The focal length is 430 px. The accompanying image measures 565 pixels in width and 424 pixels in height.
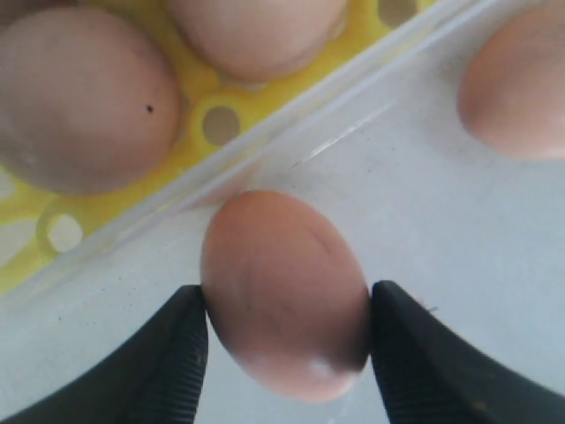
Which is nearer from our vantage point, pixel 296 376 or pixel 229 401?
pixel 296 376

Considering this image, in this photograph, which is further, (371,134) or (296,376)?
(371,134)

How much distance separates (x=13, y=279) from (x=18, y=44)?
89 mm

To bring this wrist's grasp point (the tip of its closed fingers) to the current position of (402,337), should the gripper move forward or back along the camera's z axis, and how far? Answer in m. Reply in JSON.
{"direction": "back", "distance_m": 0.028}

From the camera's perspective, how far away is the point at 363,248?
15.3 cm

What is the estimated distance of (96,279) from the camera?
161 mm

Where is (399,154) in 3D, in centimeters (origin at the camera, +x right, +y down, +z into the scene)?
(4.0, -1.4, 14.9)

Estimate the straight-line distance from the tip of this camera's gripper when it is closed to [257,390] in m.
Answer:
0.056

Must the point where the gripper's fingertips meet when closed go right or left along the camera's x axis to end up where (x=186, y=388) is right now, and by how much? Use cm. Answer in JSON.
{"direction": "left", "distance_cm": 2.3}

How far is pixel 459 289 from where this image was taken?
5.94 inches

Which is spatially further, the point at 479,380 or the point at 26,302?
the point at 26,302

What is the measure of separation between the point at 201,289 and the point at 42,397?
104 mm

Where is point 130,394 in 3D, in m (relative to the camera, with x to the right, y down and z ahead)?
(-0.024, 0.031, 0.069)

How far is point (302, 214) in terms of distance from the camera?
0.116 meters

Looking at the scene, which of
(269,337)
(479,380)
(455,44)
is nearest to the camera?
(479,380)

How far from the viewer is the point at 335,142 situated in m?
0.151

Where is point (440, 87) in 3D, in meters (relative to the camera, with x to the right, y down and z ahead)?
(0.054, -0.036, 0.147)

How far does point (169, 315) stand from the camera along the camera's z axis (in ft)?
0.319

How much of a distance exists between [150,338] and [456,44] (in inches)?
5.13

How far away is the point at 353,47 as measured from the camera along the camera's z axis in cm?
14.1

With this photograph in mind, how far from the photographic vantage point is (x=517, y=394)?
0.066 m

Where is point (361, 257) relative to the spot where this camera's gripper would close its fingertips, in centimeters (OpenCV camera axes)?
(2.7, -1.2, 3.3)

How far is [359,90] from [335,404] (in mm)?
112

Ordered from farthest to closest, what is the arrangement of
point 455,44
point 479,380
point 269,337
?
point 455,44, point 269,337, point 479,380

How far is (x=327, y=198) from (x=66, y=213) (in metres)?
0.089

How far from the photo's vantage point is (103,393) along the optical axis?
0.070 metres

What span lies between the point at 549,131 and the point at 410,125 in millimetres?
42
